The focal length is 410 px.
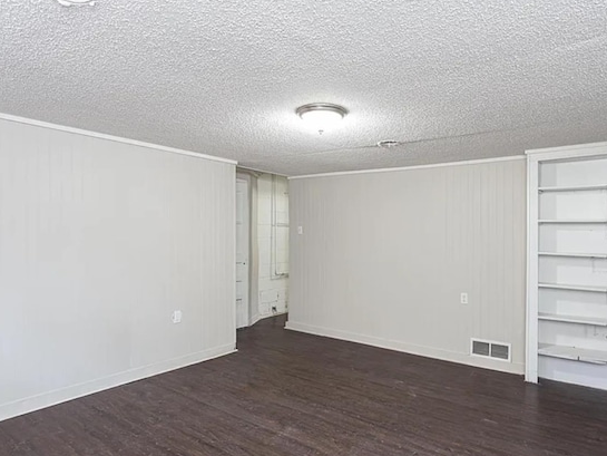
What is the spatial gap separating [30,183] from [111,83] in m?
1.49

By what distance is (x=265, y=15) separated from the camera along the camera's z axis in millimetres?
1601

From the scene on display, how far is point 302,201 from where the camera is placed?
6.12 meters

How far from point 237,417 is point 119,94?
8.17 ft

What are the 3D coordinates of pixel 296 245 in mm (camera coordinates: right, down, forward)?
(-100, 270, 6164)

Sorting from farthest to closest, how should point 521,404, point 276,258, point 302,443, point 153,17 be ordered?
point 276,258
point 521,404
point 302,443
point 153,17

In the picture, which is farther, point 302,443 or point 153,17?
point 302,443

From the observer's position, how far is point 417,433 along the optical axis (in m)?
2.97

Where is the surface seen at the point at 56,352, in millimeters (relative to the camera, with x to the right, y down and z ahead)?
(-2055, 1037, 3401)

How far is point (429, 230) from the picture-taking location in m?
4.93

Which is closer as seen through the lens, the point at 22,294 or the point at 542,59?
the point at 542,59

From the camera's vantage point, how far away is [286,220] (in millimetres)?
7227

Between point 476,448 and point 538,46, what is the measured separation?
2.49 m

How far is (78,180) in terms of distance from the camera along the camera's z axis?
141 inches

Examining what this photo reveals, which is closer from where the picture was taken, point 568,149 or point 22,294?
point 22,294

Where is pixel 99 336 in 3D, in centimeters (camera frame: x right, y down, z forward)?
(-184, 98, 369)

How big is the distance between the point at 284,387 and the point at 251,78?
282cm

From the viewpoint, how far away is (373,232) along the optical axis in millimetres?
5386

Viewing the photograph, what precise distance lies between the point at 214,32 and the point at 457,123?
207 cm

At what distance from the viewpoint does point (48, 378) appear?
132 inches

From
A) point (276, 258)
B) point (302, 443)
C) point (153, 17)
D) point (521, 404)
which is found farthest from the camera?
point (276, 258)

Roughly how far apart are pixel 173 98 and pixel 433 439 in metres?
2.93

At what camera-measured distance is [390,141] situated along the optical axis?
3.74 meters
